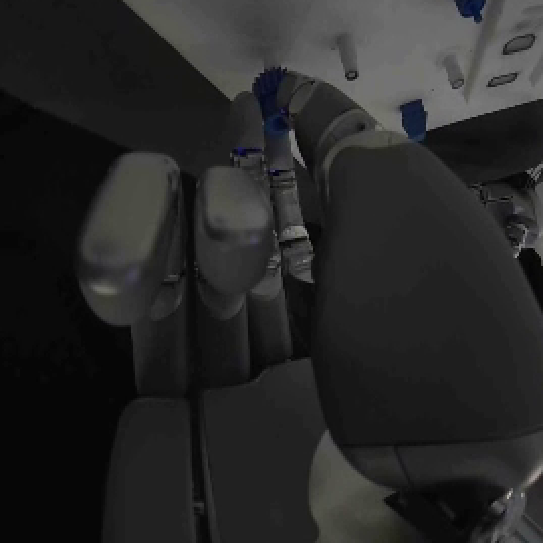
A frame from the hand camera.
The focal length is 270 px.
Estimate the camera's range to the spot at pixel [362, 95]. (in centimetres) 16 cm
Based on this photo, what's the distance between the spot at pixel [424, 81] and the spot at pixel [124, 53]? (in centimetres) 19 cm
How far is it from the spot at pixel [392, 11] over to the spot at pixel [495, 156]? (in centimetres) 38 cm
How much more depth does the spot at pixel [97, 89] have than the spot at pixel [392, 11]? (in centimetres) 4 cm
how far between the spot at pixel [97, 89] and the spot at pixel [362, 95]
(in centimetres) 17 cm
Compared with the spot at pixel [513, 93], is the spot at pixel [124, 53] farther from the camera? no
